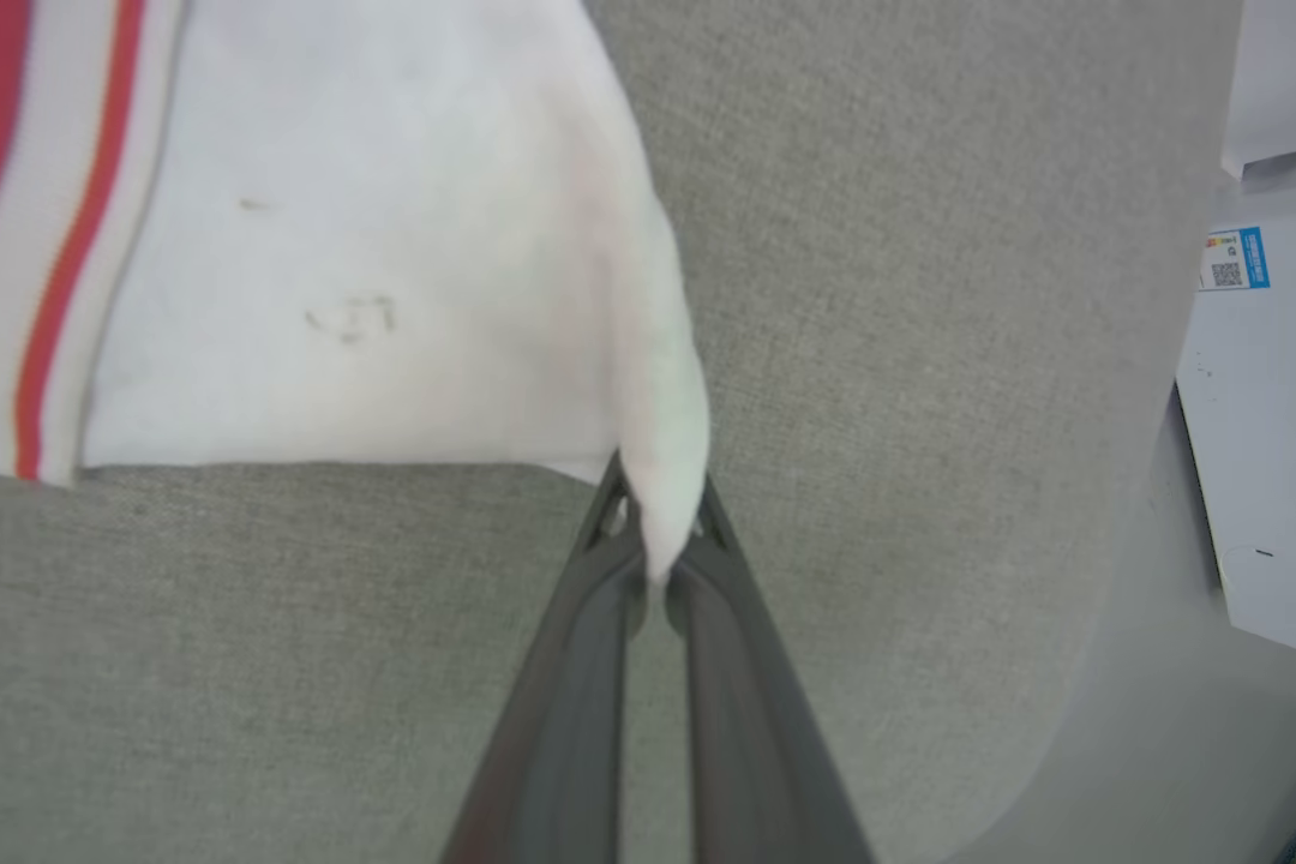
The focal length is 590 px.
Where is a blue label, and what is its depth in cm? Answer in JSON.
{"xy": [1252, 241], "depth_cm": 58.8}
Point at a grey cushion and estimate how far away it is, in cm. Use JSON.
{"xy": [201, 649], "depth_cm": 10.7}
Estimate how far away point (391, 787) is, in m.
0.121
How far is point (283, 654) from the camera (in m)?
0.112
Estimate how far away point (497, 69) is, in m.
0.107
